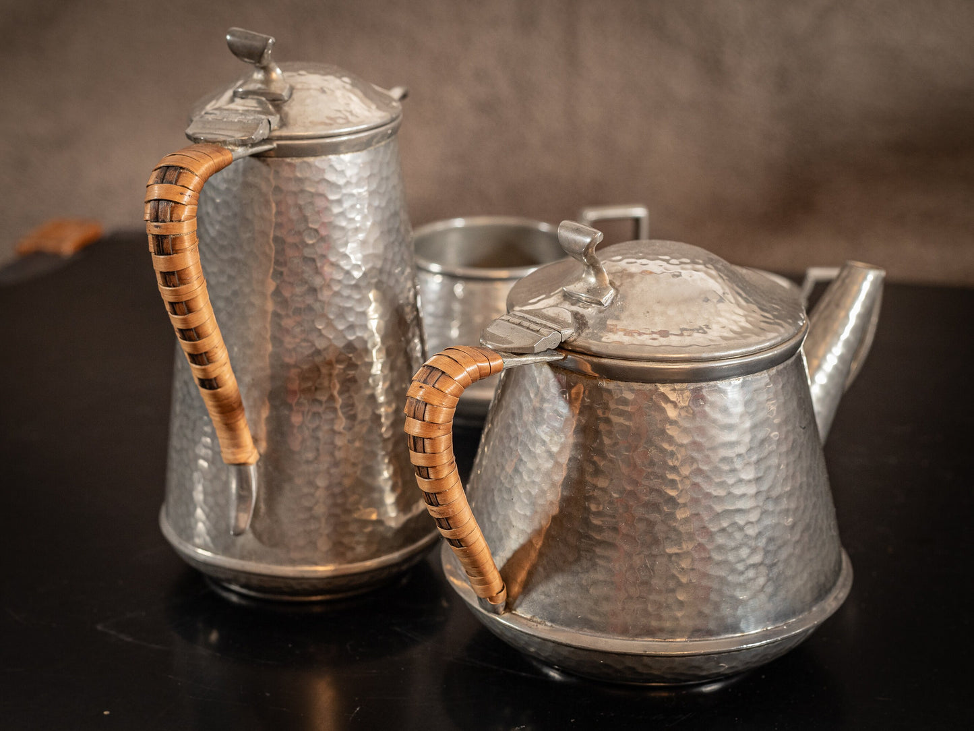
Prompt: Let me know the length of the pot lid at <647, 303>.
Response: Estimated 9.6 centimetres.

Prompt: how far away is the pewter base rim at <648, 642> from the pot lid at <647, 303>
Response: Straight line: 11.2 centimetres.

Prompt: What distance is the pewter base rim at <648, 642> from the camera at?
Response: Estimated at 50.1 centimetres.

